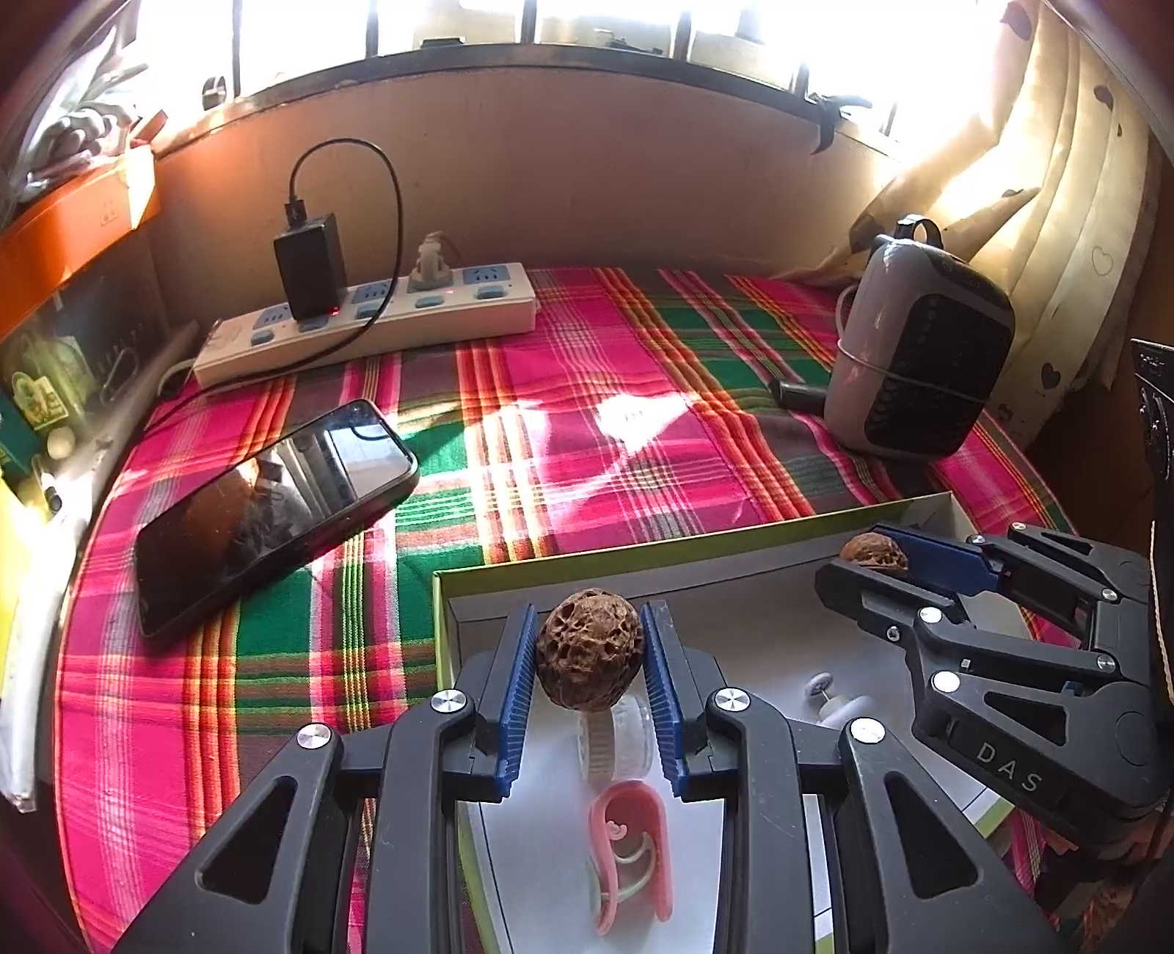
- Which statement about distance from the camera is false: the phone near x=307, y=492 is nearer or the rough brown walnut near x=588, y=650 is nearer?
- the phone is nearer
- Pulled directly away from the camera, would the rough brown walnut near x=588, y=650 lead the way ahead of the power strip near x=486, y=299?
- no
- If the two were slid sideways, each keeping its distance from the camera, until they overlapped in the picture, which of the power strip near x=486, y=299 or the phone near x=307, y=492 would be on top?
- the phone
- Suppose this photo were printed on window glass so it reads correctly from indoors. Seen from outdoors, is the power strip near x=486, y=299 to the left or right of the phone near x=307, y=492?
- left
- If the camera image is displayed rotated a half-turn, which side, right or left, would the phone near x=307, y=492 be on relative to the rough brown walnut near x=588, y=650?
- right
